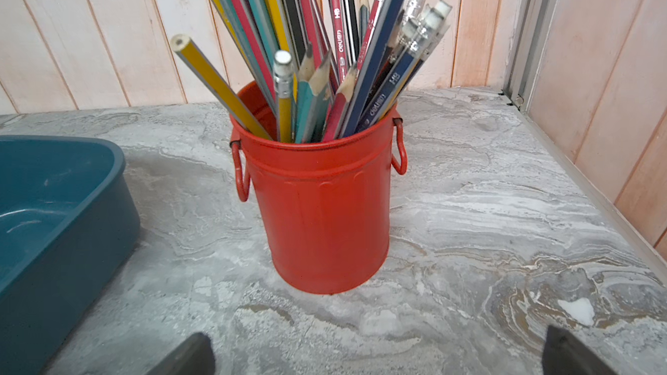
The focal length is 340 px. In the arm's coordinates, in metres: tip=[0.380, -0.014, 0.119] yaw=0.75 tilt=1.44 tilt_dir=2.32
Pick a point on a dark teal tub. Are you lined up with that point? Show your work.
Dark teal tub: pixel (27, 219)
Going straight down, the gripper lands: below the image
Gap right in the image ~ -0.281 m
Gap up in the image ~ 0.156 m
Image right, in the arm's axes = (cos(yaw), sin(yaw)) = (cos(0.75), sin(0.75)) = (0.732, 0.682)
Image up, in the arm's axes = (-sin(yaw), cos(yaw)) = (-0.682, 0.732)
Move = gap right * image right + gap up * image up = -0.281 * (0.732, 0.682) + 0.156 * (-0.682, 0.732) = (-0.312, -0.077) m
Goal = tip + move = (0.380, -0.014) + (-0.312, -0.077) = (0.068, -0.091) m
Length of the move = sqrt((-0.312)**2 + (-0.077)**2) = 0.321 m
Lined up (within 0.02 m)? 0.321 >= 0.02, so no
